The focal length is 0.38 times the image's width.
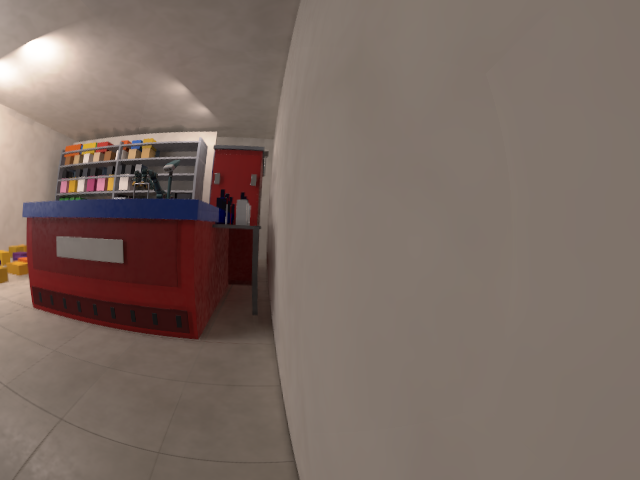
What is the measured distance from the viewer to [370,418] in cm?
16.7

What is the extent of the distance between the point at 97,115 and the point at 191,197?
10.190 feet

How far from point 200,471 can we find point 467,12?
107.8 cm

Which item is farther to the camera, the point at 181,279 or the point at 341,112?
the point at 181,279

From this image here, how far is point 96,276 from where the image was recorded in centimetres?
126.1

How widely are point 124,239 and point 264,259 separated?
4706mm

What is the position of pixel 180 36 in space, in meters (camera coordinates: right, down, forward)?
(-1.691, -2.467, 1.900)

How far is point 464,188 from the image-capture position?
97mm

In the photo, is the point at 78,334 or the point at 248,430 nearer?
the point at 248,430

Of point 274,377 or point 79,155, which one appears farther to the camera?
point 79,155

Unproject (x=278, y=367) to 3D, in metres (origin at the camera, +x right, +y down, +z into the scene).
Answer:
(-0.240, 0.737, 1.276)

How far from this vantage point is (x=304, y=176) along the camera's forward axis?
21.84 inches

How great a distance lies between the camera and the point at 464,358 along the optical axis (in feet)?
0.290

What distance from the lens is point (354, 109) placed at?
0.240 metres

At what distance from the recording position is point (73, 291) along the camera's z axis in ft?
3.963

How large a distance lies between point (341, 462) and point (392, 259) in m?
0.269

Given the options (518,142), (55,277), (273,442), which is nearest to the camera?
(518,142)

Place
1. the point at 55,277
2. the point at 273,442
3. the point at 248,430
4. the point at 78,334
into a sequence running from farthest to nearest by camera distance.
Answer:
the point at 55,277 > the point at 78,334 > the point at 248,430 > the point at 273,442

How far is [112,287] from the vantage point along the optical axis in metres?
1.308

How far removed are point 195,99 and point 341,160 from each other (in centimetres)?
471.3

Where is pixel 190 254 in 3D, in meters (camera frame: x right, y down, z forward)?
(-0.844, 0.095, 1.447)

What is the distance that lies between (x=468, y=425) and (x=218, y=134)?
21.530 feet

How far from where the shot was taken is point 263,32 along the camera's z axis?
209.4 centimetres
